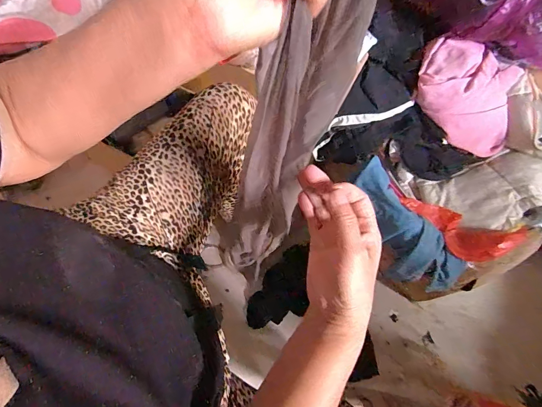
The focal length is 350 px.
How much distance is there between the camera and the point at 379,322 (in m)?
0.90

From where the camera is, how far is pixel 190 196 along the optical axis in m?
0.52

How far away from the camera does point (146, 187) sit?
49.9 cm

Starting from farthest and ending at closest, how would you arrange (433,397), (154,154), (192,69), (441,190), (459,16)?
(433,397) → (441,190) → (459,16) → (154,154) → (192,69)

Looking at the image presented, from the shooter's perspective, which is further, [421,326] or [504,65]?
[421,326]

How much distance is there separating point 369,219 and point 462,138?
43.0cm

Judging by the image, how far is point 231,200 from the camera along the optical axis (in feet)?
1.88

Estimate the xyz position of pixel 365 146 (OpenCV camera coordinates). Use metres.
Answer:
(0.182, -0.111, 0.699)

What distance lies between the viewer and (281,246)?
926 mm

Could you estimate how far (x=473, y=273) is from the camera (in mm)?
674

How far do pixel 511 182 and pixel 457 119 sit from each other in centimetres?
15.4

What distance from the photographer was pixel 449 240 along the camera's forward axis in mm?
673

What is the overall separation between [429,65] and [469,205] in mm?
269

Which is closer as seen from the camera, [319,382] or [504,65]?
[319,382]

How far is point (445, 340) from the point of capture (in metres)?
0.89

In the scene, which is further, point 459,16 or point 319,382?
point 459,16

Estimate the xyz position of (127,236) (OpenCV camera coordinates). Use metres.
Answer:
(-0.206, 0.047, 0.480)

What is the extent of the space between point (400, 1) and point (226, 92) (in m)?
0.36

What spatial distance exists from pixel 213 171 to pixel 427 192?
17.34 inches

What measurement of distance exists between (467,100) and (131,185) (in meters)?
0.58

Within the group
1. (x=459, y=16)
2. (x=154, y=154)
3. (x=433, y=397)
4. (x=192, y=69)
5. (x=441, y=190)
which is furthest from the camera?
(x=433, y=397)

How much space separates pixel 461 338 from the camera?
2.968ft

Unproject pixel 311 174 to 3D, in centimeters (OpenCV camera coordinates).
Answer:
(4.0, -3.0, 35.7)
